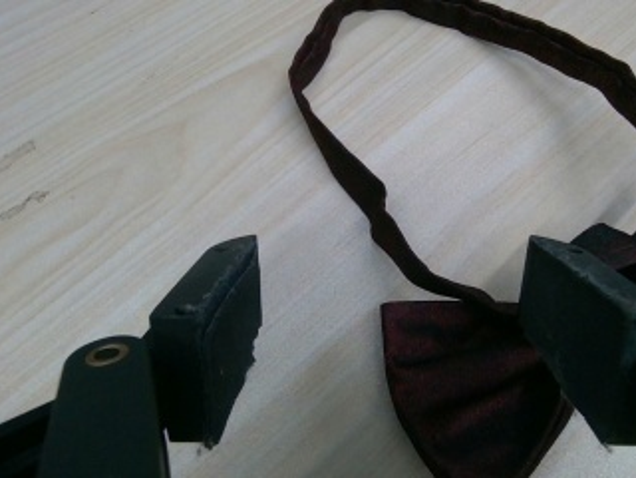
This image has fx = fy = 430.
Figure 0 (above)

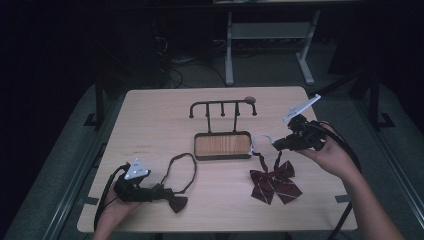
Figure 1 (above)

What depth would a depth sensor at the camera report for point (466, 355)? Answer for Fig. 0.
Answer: Roughly 0.119 m
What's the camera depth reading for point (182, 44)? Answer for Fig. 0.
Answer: Roughly 0.200 m
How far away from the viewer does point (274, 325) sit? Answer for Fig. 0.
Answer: Roughly 0.140 m
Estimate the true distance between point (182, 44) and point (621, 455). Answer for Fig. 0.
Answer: Roughly 0.222 m
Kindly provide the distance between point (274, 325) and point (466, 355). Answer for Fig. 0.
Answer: Roughly 0.059 m
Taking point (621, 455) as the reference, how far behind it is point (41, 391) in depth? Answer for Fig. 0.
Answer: Roughly 0.037 m
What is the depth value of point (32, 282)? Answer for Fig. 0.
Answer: Roughly 0.158 m
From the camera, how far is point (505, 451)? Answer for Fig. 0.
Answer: Roughly 0.107 m
